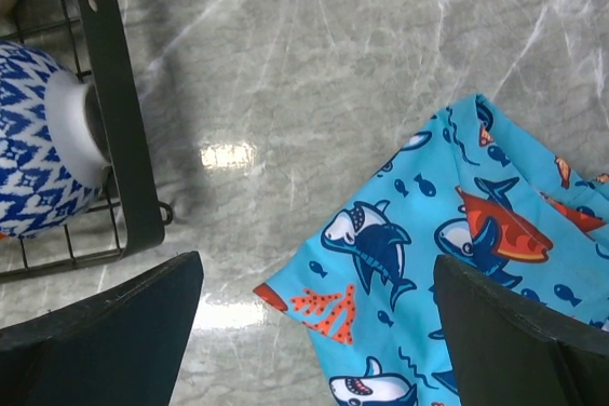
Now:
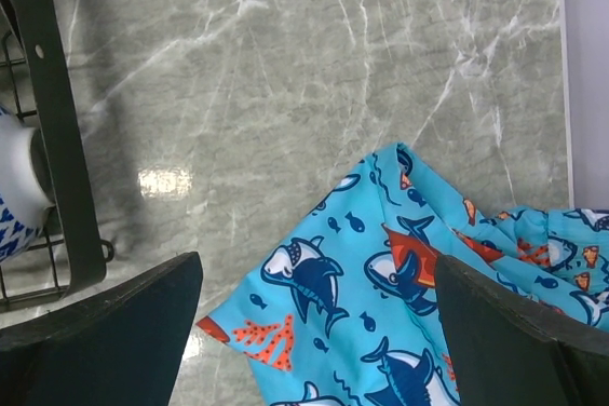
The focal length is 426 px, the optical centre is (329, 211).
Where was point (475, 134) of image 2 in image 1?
[571, 83]
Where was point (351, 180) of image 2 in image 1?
[421, 138]
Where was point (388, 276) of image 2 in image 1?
[461, 246]
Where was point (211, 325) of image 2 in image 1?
[268, 292]
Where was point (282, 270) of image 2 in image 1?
[344, 236]
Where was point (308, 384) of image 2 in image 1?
[370, 360]
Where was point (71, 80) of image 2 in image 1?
[128, 37]
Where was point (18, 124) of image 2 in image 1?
[74, 81]
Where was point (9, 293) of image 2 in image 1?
[76, 253]
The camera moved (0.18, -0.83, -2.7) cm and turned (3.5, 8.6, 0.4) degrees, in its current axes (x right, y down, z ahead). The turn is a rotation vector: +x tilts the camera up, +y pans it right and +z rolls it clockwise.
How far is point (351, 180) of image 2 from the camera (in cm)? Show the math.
Same point in image 1: (421, 138)
Lens distortion: small
Without the rotation = (421, 138) rotated by (-3.5, -8.6, -0.4) degrees = (355, 165)
Disparity in y = 165 - 180 = -15 px
Pixels from centre = 165 - 211 = -46 px
Depth = (focal length * move down - pixels from centre * move ahead) / disparity = (426 * (-0.83) - (-46) * (-2.7)) / (-15) = (-353.58 - 124.2) / (-15) = -477.78 / (-15) = 31.9 cm
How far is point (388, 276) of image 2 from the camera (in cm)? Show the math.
Same point in image 1: (461, 246)
Lens distortion: small
Without the rotation = (461, 246) rotated by (-3.5, -8.6, -0.4) degrees = (394, 270)
Disparity in x = 394 - 388 = 6 px, too small to triangulate
Depth ~ 32.8 cm
